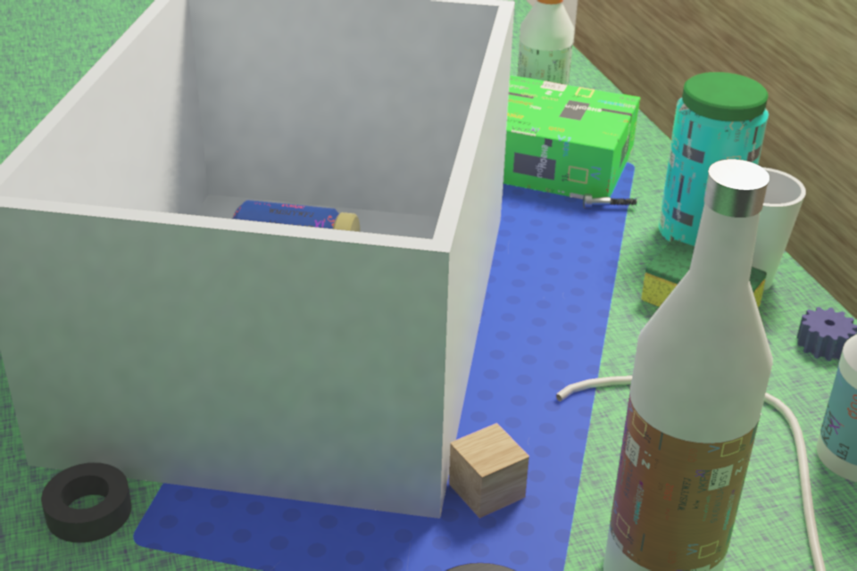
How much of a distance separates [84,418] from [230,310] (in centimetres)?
15.6

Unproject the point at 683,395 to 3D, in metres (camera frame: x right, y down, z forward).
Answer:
(0.140, 0.060, 0.644)

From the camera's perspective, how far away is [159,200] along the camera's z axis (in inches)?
40.27

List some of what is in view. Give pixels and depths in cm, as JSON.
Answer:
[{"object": "gear", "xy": [825, 333], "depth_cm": 95.8}, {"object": "bolt", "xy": [607, 202], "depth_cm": 114.9}]

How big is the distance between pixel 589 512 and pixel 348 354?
0.214 meters

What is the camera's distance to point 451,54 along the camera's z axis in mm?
1035

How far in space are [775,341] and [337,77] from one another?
448 millimetres

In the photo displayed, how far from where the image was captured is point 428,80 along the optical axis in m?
1.052

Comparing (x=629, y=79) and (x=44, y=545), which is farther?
(x=629, y=79)

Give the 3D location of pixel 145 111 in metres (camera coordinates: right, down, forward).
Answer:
(-0.233, -0.144, 0.969)

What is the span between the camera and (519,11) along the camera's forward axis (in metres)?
1.575

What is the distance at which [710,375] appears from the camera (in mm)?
636

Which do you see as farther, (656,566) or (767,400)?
(767,400)

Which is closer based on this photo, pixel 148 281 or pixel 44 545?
pixel 148 281

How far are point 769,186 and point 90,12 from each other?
3.087 ft

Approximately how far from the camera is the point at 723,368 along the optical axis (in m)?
0.635

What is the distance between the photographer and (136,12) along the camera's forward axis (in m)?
1.543

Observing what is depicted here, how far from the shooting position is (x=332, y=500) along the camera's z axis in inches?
32.19
